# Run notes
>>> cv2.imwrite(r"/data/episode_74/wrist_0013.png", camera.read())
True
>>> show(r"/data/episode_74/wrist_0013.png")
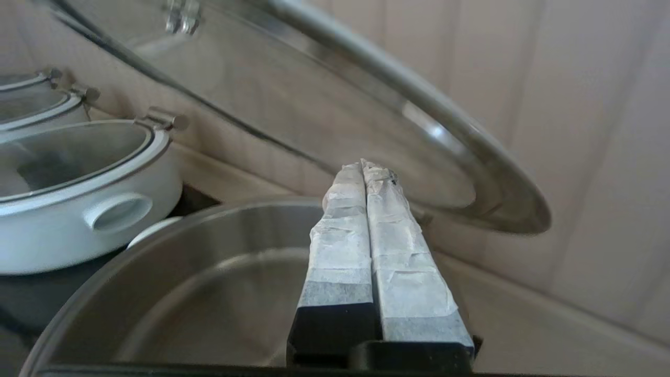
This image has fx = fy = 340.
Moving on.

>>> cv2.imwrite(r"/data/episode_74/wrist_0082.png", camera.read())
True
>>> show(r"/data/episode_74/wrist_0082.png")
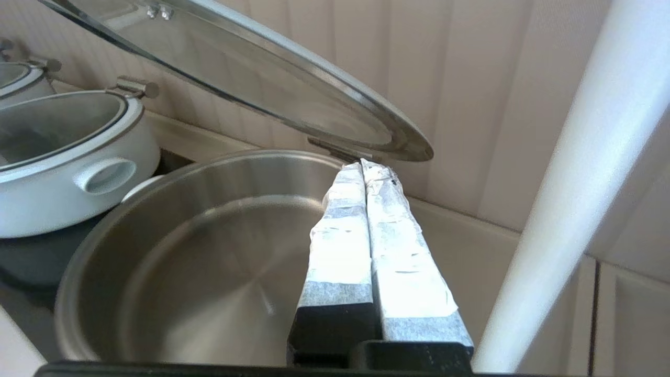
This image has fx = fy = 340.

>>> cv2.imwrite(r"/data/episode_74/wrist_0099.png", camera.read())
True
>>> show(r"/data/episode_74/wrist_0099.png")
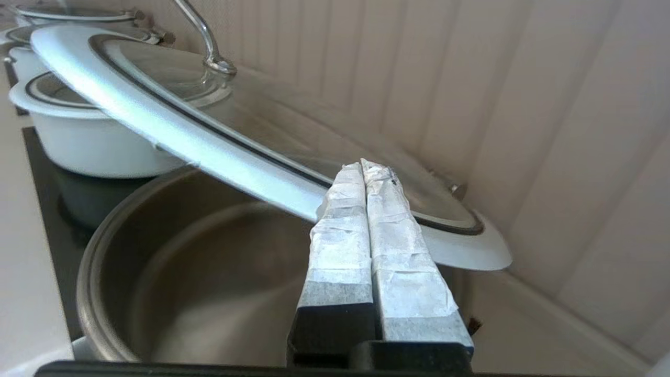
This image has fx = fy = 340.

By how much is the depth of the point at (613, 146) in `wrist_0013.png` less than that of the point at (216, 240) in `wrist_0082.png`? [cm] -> 17.3 centimetres
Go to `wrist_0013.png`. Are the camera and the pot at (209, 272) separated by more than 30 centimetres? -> yes
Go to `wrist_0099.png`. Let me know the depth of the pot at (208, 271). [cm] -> 36.4 centimetres
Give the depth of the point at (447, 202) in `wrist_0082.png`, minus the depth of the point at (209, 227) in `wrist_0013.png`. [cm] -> 9.3 centimetres
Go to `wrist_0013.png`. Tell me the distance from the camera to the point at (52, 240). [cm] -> 43.1 centimetres
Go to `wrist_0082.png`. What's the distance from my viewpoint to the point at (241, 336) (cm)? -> 35.4 centimetres
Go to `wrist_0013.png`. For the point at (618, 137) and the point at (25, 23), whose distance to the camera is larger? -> the point at (25, 23)
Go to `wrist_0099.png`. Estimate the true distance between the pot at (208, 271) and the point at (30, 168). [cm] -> 42.7 centimetres
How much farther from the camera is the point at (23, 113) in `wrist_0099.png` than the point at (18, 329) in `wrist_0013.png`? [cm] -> 33.5 centimetres
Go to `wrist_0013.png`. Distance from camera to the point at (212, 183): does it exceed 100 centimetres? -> no
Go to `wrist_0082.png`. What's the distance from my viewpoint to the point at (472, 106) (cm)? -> 37.1 centimetres
